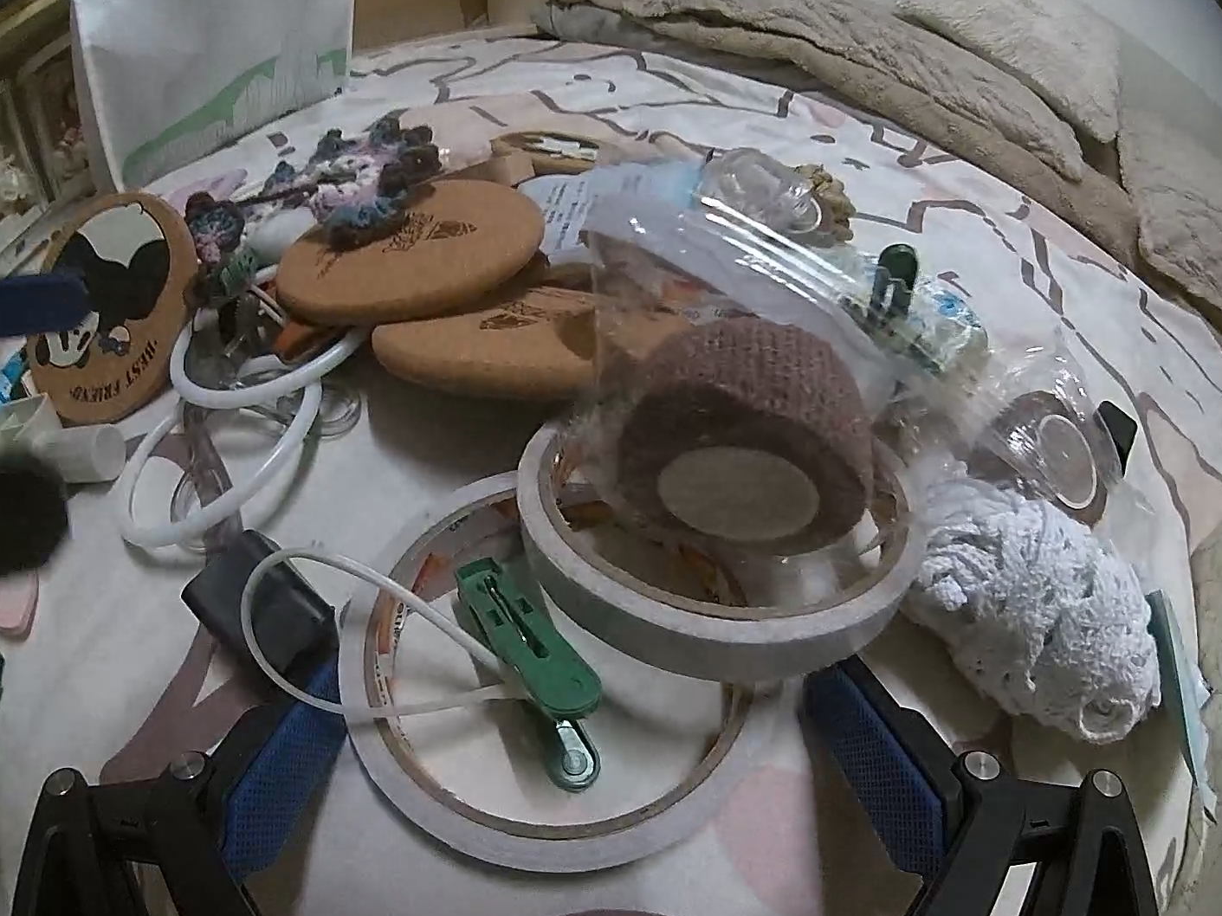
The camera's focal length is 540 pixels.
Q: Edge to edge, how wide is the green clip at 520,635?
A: Approximately 11mm.
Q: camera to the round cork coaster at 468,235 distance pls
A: Approximately 155mm.
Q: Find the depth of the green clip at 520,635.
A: Approximately 94mm.
